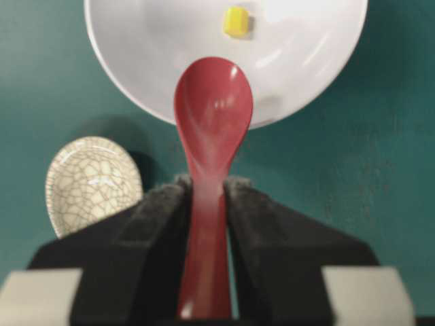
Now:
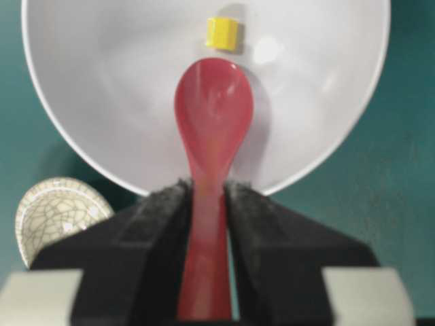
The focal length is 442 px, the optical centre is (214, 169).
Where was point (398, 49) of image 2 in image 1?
[376, 41]
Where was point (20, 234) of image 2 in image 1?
[49, 189]
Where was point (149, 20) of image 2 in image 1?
[178, 10]
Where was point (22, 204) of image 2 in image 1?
[56, 161]
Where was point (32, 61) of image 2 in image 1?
[90, 15]
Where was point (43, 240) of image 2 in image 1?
[68, 201]
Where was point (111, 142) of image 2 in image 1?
[145, 87]
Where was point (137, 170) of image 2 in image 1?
[167, 107]
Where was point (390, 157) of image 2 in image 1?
[376, 129]
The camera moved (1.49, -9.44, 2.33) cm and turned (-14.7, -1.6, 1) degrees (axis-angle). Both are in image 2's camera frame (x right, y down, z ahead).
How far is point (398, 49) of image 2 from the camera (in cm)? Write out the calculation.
Match in image 1: (376, 41)
Lens distortion: small
Without the rotation = (376, 41) rotated by (14.7, 1.6, -1) degrees = (407, -101)
Parallax in y = -101 − 49 = -150 px
Pixels from centre = -101 − 169 = -270 px
Depth = (focal length × move down − pixels from centre × move ahead) ÷ parallax = (442 × (-9.44) − (-270) × 2.33) ÷ (-150) = (-4172.48 − (-629.1)) ÷ (-150) = -3543.38 ÷ (-150) = 23.6 cm
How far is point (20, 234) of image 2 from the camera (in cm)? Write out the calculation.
Match in image 1: (49, 189)
Lens distortion: small
Without the rotation = (49, 189) rotated by (14.7, 1.6, -1) degrees = (59, 77)
Parallax in y = 77 − 234 = -157 px
Pixels from centre = 77 − 169 = -92 px
Depth = (focal length × move down − pixels from centre × move ahead) ÷ parallax = (442 × (-9.44) − (-92) × 2.33) ÷ (-157) = (-4172.48 − (-214.36)) ÷ (-157) = -3958.12 ÷ (-157) = 25.2 cm
